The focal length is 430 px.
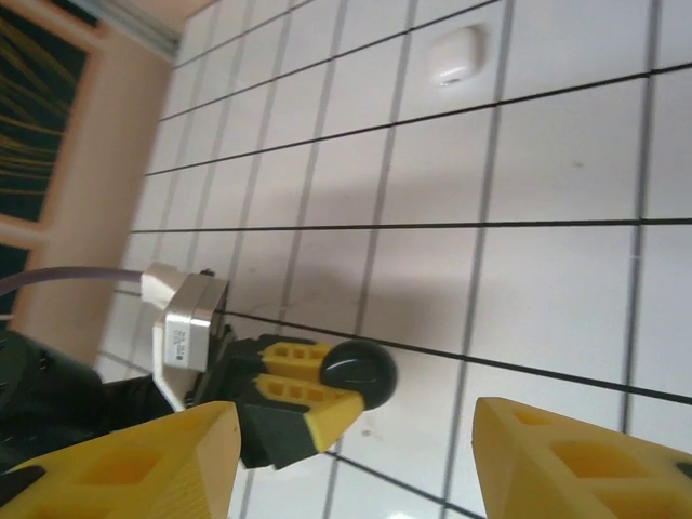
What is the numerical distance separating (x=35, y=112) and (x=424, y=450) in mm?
759

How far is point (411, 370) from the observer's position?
332 mm

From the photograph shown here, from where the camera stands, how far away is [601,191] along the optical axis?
27.6 cm

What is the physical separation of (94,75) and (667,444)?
900 mm

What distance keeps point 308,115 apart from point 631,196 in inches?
13.24

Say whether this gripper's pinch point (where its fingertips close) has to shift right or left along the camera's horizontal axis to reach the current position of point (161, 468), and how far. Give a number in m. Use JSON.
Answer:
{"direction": "left", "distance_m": 0.030}

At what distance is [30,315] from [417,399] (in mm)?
655

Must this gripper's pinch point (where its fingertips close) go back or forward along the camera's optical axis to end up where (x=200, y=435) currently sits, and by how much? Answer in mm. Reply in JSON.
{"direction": "back", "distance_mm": 19}

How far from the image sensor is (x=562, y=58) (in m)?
0.31

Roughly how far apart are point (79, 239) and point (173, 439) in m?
0.78

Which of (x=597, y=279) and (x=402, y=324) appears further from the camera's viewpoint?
(x=402, y=324)

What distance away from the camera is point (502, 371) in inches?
11.39

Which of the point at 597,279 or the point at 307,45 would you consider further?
the point at 307,45

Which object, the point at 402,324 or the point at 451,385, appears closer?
the point at 451,385

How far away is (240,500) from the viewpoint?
0.41m

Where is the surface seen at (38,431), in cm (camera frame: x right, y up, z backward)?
(-16.0, -8.8, -22.0)

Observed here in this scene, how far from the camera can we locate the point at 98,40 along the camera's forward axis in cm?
74.0

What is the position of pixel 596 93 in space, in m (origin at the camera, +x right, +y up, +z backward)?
(0.172, 0.117, -0.291)

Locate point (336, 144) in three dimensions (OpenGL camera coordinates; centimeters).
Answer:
(-0.9, 12.4, -44.4)

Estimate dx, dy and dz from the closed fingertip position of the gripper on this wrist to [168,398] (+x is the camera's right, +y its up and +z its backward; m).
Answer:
(-0.102, -0.041, -0.145)

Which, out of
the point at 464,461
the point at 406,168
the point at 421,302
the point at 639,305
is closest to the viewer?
the point at 639,305

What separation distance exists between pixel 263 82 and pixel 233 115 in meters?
0.07

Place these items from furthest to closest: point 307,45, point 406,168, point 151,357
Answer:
point 151,357
point 307,45
point 406,168

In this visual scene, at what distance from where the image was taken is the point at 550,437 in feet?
0.23

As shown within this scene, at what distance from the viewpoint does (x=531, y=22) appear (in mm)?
334

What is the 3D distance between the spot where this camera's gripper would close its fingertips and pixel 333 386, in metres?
0.17

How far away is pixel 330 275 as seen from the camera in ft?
1.34
